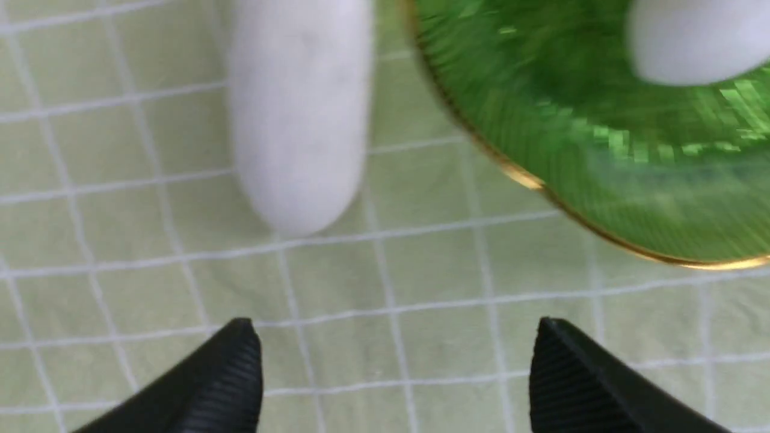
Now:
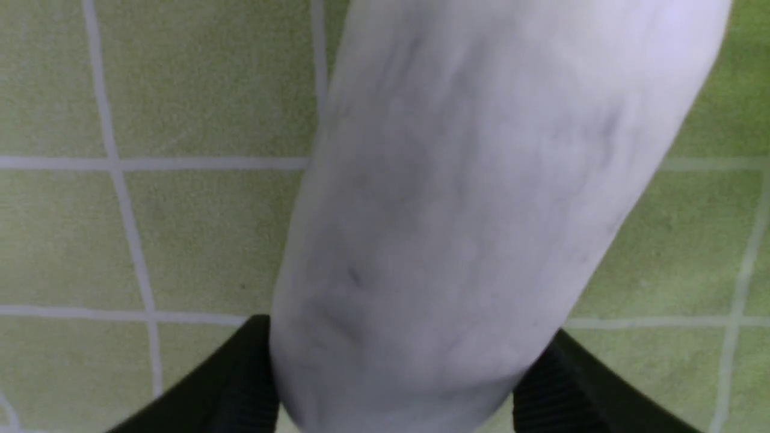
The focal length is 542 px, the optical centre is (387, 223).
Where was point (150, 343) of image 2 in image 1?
[170, 190]
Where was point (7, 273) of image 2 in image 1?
[93, 158]
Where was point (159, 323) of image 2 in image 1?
[174, 177]
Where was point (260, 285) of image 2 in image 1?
[224, 145]
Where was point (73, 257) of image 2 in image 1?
[127, 142]
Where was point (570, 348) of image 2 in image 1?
on the gripper
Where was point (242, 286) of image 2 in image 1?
[215, 147]
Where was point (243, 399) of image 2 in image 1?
on the gripper
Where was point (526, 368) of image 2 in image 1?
on the gripper
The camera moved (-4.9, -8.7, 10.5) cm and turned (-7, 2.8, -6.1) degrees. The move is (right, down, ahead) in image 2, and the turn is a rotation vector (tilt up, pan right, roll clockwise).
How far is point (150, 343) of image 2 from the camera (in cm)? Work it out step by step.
Same point in image 1: (170, 190)
Lens distortion: small
With the camera's turn undone = (170, 190) rotated by (7, -2.8, 6.1) degrees = (143, 96)
Parallax in y = 96 - 343 = -247 px
Pixels from centre = 96 - 223 = -127 px
Depth = (focal length · move down - pixels from centre · move ahead) / parallax = (542 · (-8.7) - (-127) · 10.5) / (-247) = (-4715.4 - (-1333.5)) / (-247) = -3381.9 / (-247) = 13.7 cm
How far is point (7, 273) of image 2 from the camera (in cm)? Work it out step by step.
Same point in image 1: (93, 158)
Lens distortion: small
With the camera's turn undone = (93, 158) rotated by (7, -2.8, 6.1) degrees = (62, 52)
Parallax in y = 52 - 273 = -221 px
Pixels from centre = 52 - 223 = -171 px
Depth = (focal length · move down - pixels from centre · move ahead) / parallax = (542 · (-8.7) - (-171) · 10.5) / (-221) = (-4715.4 - (-1795.5)) / (-221) = -2919.9 / (-221) = 13.2 cm
